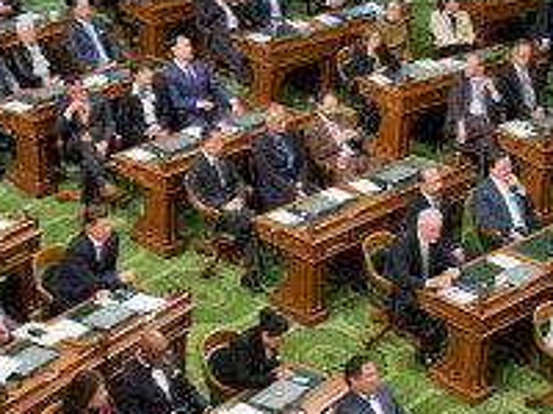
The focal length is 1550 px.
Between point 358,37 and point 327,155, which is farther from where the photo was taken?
point 358,37

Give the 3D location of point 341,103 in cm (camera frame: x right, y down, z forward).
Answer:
(61, -97, 1465)

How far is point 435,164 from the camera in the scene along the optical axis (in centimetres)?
1187

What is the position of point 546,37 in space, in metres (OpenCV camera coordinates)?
(2.61, -1.64, 14.99)

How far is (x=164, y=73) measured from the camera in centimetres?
1279

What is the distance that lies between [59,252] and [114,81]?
3.14 m

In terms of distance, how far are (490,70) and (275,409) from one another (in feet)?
20.0

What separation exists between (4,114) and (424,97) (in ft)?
11.6

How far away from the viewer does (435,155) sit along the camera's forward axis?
44.3 ft

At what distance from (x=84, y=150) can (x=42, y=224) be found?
66cm

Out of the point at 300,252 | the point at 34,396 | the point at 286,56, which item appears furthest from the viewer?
the point at 286,56

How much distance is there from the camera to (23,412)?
848cm

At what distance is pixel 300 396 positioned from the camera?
28.0ft

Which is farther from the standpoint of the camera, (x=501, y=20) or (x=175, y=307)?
(x=501, y=20)

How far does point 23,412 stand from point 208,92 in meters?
5.03

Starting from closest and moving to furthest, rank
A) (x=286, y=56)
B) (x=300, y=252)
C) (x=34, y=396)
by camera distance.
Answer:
(x=34, y=396) → (x=300, y=252) → (x=286, y=56)

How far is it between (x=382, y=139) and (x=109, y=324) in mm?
4848

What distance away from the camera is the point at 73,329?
360 inches

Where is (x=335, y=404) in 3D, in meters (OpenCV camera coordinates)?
(0.33, 1.09, 8.49)

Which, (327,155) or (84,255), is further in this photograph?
(327,155)

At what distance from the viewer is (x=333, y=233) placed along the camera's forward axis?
10.7 meters

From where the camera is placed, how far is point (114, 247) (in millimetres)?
9994

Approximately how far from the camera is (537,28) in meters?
15.0
